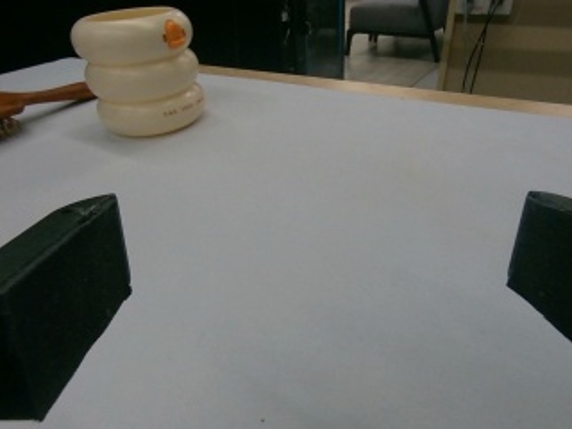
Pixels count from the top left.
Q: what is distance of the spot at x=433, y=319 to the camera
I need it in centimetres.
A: It's 17.1 centimetres away.
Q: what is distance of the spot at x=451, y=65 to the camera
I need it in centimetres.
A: It's 143.3 centimetres away.
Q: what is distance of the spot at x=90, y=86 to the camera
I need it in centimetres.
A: It's 35.0 centimetres away.
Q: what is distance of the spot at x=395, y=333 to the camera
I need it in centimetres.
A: It's 16.7 centimetres away.
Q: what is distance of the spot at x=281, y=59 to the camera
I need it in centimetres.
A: It's 170.1 centimetres away.
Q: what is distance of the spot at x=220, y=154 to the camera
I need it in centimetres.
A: It's 32.5 centimetres away.
